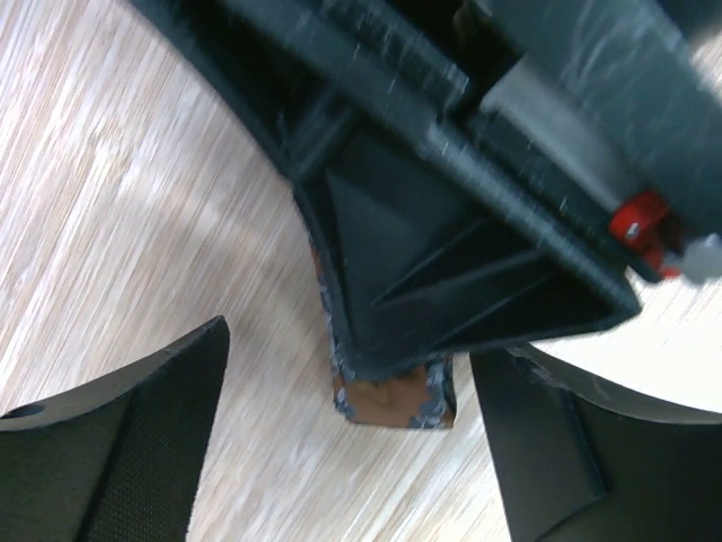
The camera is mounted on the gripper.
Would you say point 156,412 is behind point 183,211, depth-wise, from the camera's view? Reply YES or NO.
NO.

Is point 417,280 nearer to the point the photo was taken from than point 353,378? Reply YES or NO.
YES.

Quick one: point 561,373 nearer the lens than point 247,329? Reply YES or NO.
YES.

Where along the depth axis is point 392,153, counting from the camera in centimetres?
About 7.4 centimeters.

